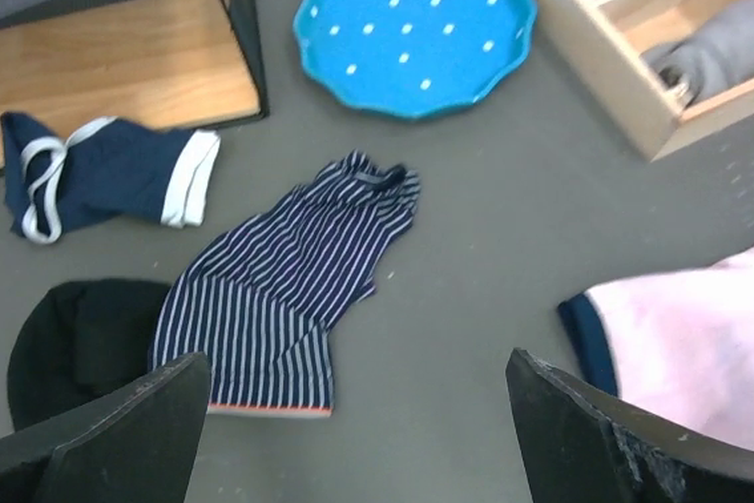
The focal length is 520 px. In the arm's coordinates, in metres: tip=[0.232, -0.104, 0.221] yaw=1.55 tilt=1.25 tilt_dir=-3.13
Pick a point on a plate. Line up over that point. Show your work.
Plate: pixel (403, 47)
Where the gripper would land: (392, 441)
Gap right in the picture ≈ 0.019 m
Gap up in the picture ≈ 0.317 m
Picture right, in the arm's axes = (cos(yaw), sin(yaw)) = (cos(1.55), sin(1.55)) = (0.021, 1.000)
Picture up, in the arm's axes = (-sin(yaw), cos(yaw)) = (-1.000, 0.021)
Move = gap right × picture right + gap up × picture up = 0.019 × (0.021, 1.000) + 0.317 × (-1.000, 0.021) = (-0.317, 0.026) m
Goal = tip + move = (0.232, -0.104) + (-0.317, 0.026) = (-0.085, -0.078) m
Distance to move = √((-0.317)² + 0.026²) = 0.318 m
Lined up before the move (within 0.02 m)? 0.318 ≥ 0.02, so no
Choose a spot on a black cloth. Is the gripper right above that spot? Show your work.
Black cloth: pixel (81, 346)
Where the gripper would land: (392, 441)
Gap right in the picture ≈ -0.184 m
Gap up in the picture ≈ 0.050 m
Picture right, in the arm's axes = (cos(yaw), sin(yaw)) = (cos(1.55), sin(1.55)) = (0.021, 1.000)
Picture up, in the arm's axes = (-sin(yaw), cos(yaw)) = (-1.000, 0.021)
Move = gap right × picture right + gap up × picture up = -0.184 × (0.021, 1.000) + 0.050 × (-1.000, 0.021) = (-0.054, -0.183) m
Goal = tip + move = (0.232, -0.104) + (-0.054, -0.183) = (0.178, -0.287) m
Distance to move = √((-0.054)² + (-0.183)²) = 0.191 m
Lined up (within 0.02 m)? 0.191 ≥ 0.02, so no
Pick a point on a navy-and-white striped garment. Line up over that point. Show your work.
Navy-and-white striped garment: pixel (261, 297)
Where the gripper would land: (392, 441)
Gap right in the picture ≈ -0.087 m
Gap up in the picture ≈ 0.095 m
Picture right, in the arm's axes = (cos(yaw), sin(yaw)) = (cos(1.55), sin(1.55)) = (0.021, 1.000)
Picture up, in the arm's axes = (-sin(yaw), cos(yaw)) = (-1.000, 0.021)
Move = gap right × picture right + gap up × picture up = -0.087 × (0.021, 1.000) + 0.095 × (-1.000, 0.021) = (-0.097, -0.085) m
Goal = tip + move = (0.232, -0.104) + (-0.097, -0.085) = (0.135, -0.189) m
Distance to move = √((-0.097)² + (-0.085)²) = 0.129 m
Lined up before the move (within 0.02 m)? 0.129 ≥ 0.02, so no
